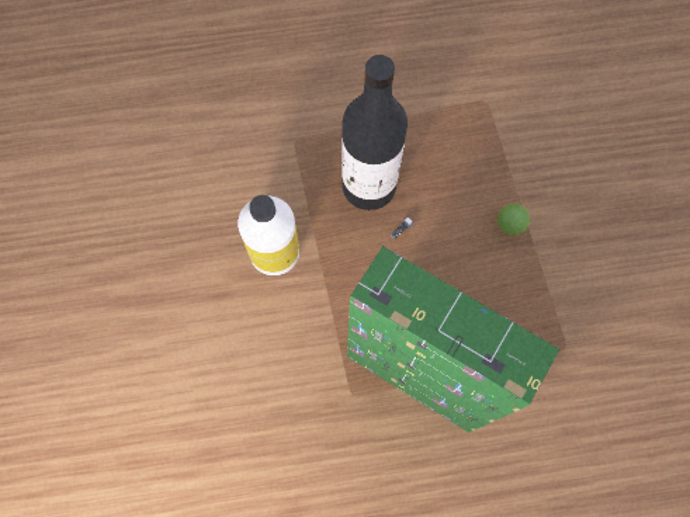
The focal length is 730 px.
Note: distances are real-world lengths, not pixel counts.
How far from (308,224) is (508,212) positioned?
270 millimetres

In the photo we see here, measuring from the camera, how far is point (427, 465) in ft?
3.010

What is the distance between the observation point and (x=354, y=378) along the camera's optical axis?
94.9 cm

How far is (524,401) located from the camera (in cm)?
63.1

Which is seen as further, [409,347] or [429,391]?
[429,391]

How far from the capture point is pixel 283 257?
3.054 ft

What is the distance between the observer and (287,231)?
881mm

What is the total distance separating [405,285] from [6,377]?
1.932ft

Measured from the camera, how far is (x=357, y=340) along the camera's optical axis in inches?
32.24

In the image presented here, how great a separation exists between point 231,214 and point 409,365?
375 millimetres

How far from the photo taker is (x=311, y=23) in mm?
1112

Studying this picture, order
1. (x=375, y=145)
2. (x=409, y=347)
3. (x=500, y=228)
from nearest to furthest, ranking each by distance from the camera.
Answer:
(x=409, y=347)
(x=375, y=145)
(x=500, y=228)

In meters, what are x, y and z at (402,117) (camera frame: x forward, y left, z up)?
(0.837, -0.066, 0.161)

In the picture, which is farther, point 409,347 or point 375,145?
point 375,145

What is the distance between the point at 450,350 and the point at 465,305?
0.043 m

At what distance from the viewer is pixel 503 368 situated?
63.9cm

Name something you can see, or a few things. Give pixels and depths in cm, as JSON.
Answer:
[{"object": "box", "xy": [443, 344], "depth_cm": 64.5}, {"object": "bottle", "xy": [270, 235], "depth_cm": 87.0}, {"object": "ball", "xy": [513, 219], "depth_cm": 97.3}]

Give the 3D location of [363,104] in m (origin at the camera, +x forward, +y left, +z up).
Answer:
(0.804, -0.020, 0.169)
